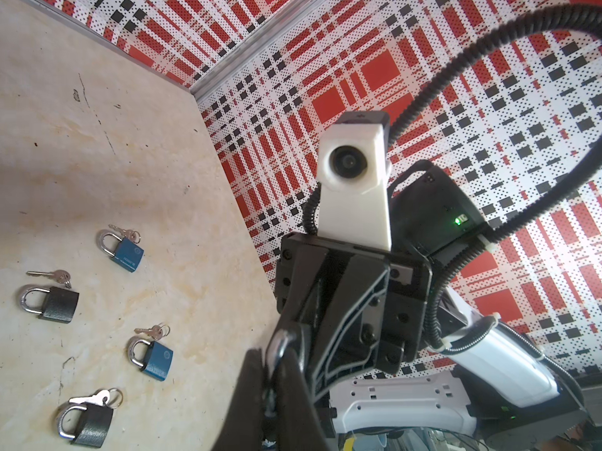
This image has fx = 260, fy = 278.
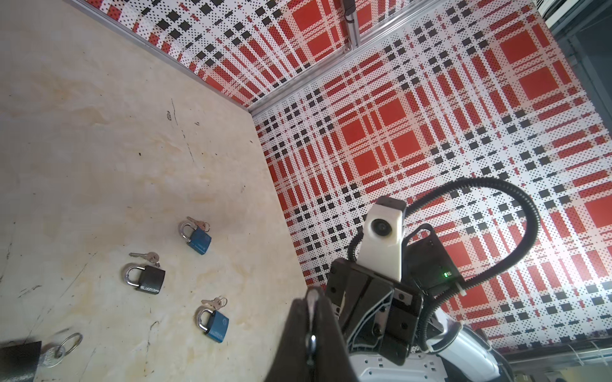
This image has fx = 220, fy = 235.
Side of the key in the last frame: left.
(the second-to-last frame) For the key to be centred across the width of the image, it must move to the right.
